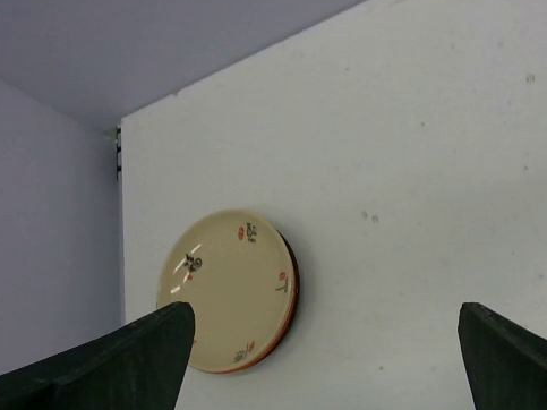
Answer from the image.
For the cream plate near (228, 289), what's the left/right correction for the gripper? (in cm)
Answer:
About 10 centimetres left.
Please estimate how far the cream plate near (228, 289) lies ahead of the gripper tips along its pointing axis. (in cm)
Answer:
17 centimetres ahead.
